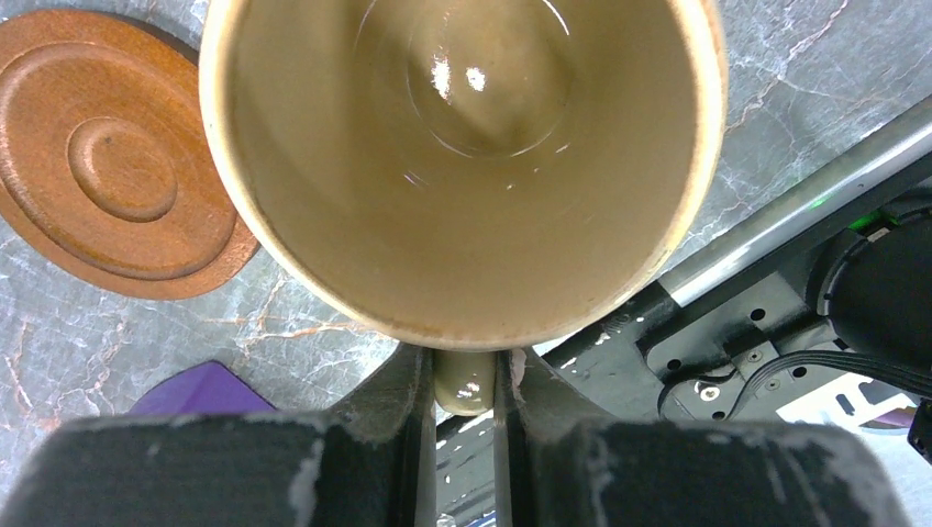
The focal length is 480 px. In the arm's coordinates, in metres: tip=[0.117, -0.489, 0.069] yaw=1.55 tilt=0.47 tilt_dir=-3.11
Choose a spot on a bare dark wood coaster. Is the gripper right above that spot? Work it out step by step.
Bare dark wood coaster: pixel (109, 166)
Spot straight below the gripper: (467, 324)
Offset right in the picture ≈ -0.139 m
Offset up in the picture ≈ 0.040 m
Picture right, in the arm's axes = (cos(yaw), sin(yaw)) = (cos(1.55), sin(1.55)) = (0.021, 1.000)
Picture up, in the arm's axes = (-sin(yaw), cos(yaw)) = (-1.000, 0.021)
Move = offset right × picture right + offset up × picture up = -0.139 × (0.021, 1.000) + 0.040 × (-1.000, 0.021) = (-0.043, -0.138) m
New position = tip + move = (0.117, -0.489) + (-0.043, -0.138) = (0.074, -0.627) m
Length of the move = √((-0.043)² + (-0.138)²) = 0.145 m
Lined up (within 0.02 m)? 0.145 ≥ 0.02, so no
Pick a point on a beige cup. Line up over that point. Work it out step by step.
Beige cup: pixel (462, 166)
Spot straight below the gripper: (467, 324)
Offset right in the picture ≈ -0.002 m
Offset up in the picture ≈ 0.045 m
Picture right, in the arm's axes = (cos(yaw), sin(yaw)) = (cos(1.55), sin(1.55)) = (0.021, 1.000)
Picture up, in the arm's axes = (-sin(yaw), cos(yaw)) = (-1.000, 0.021)
Move = offset right × picture right + offset up × picture up = -0.002 × (0.021, 1.000) + 0.045 × (-1.000, 0.021) = (-0.045, -0.001) m
New position = tip + move = (0.117, -0.489) + (-0.045, -0.001) = (0.072, -0.490) m
Length of the move = √((-0.045)² + (-0.001)²) = 0.045 m
Lined up before the move (within 0.02 m)? 0.045 ≥ 0.02, so no
